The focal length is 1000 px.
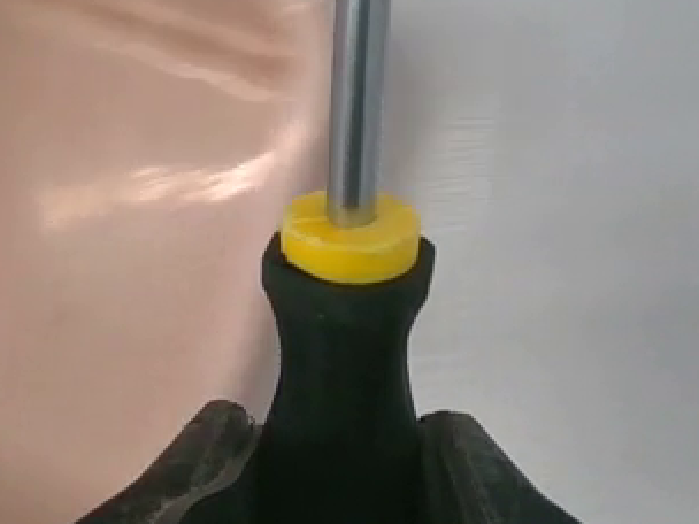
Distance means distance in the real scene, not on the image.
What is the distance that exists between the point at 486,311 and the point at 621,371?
57mm

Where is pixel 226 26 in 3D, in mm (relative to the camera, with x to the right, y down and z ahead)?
(-44, -85, 363)

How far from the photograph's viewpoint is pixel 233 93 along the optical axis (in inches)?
14.85

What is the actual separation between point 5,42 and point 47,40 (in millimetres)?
17

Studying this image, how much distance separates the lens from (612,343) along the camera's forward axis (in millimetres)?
380

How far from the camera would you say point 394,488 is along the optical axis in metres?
0.12

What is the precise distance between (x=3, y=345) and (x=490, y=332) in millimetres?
195

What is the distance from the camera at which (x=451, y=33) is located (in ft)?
1.23

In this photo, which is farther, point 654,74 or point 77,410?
point 77,410

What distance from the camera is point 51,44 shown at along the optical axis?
380mm

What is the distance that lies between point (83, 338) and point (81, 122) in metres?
0.09

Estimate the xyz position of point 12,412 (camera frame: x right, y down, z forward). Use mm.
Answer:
(-137, 62, 403)

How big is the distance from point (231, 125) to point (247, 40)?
0.03 meters

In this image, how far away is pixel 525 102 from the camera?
1.230ft

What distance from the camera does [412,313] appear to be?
118 millimetres

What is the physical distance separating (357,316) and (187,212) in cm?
28.1

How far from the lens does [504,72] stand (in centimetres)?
37.4

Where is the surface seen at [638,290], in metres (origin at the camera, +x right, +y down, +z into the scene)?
(0.110, 0.011, 0.377)

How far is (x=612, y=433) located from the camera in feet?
1.25
